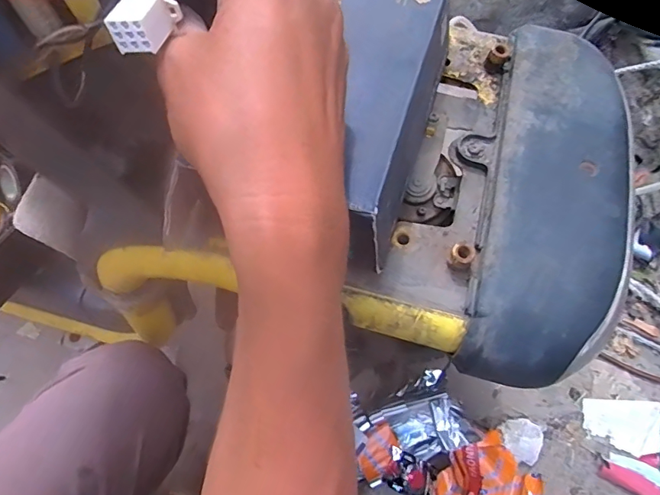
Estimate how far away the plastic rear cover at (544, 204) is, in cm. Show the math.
Endpoints: (589, 42), (526, 387)
Actual size ≈ 23.6 cm
Size in the image = √((589 − 526)² + (387 − 42)²) = 351 px
Focal length ≈ 470 px
Depth = focal length × actual size / size in the image = 470 × 23.6 / 351 = 31.6 cm
